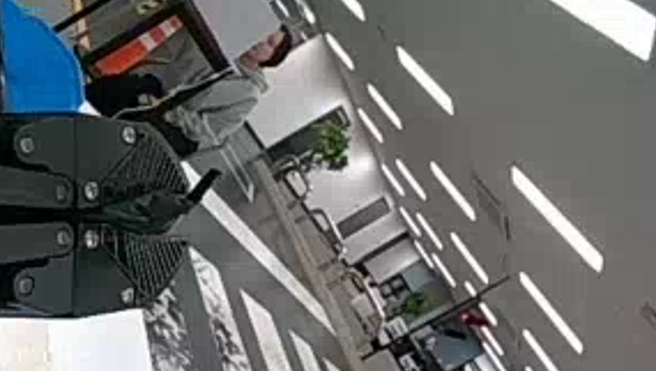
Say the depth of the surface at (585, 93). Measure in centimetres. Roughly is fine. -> 313 centimetres
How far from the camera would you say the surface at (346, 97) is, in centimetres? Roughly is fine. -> 866 centimetres
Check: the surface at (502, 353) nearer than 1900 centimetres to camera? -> yes
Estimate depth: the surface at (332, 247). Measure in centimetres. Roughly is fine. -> 883 centimetres
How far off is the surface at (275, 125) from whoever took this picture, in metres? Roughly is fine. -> 8.61 metres
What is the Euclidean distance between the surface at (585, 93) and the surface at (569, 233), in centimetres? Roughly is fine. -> 164 centimetres
